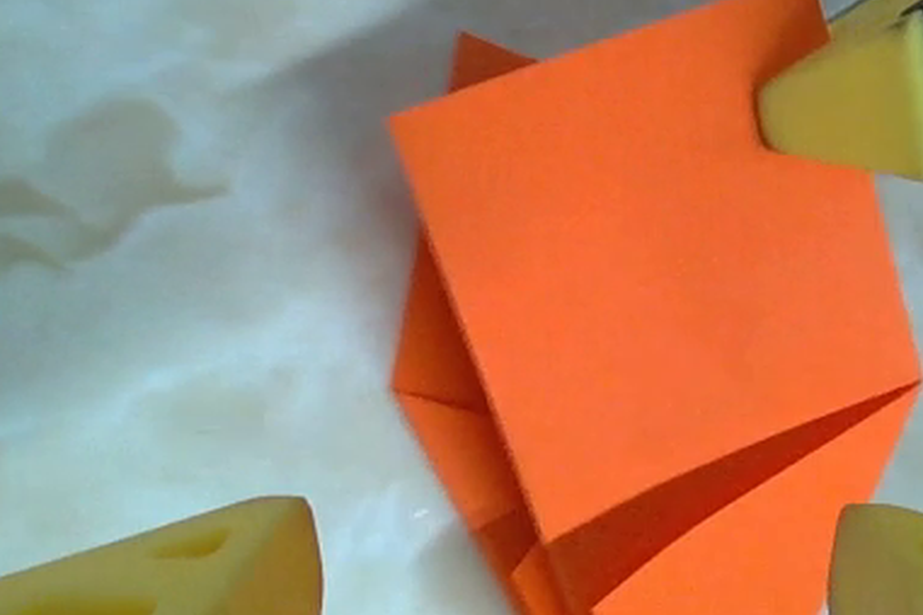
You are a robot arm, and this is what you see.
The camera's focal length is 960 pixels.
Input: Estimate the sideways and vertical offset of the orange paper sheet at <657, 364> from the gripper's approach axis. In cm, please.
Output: Move the gripper 1.8 cm to the right and 4.9 cm down.
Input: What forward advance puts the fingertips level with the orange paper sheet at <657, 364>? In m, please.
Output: The orange paper sheet at <657, 364>: 0.100 m.
